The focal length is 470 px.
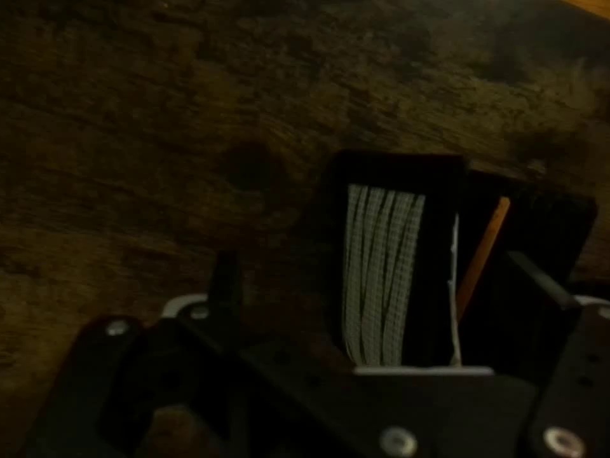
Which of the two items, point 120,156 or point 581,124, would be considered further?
point 581,124

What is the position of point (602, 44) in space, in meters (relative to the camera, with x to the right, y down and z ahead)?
(0.163, -0.101, 0.265)

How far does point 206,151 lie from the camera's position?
234mm

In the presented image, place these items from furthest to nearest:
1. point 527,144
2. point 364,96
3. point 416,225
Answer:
point 527,144, point 364,96, point 416,225

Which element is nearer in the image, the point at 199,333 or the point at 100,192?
the point at 199,333

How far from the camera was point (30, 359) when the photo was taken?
0.236 m

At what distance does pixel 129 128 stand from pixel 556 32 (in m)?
0.231

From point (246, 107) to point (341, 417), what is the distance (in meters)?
0.188

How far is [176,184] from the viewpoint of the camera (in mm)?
234

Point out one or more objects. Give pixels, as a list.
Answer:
- wallet (385, 268)

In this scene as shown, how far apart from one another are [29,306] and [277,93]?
0.166 m

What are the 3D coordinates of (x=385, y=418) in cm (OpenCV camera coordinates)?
(1.2, 2.9, 7.3)

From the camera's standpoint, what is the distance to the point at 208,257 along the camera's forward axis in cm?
24.4

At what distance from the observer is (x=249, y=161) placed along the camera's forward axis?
9.41 inches

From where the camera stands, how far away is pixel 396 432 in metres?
0.070

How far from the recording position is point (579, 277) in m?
0.292

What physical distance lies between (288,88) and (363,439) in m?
0.196

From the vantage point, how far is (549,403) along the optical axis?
3.06 inches
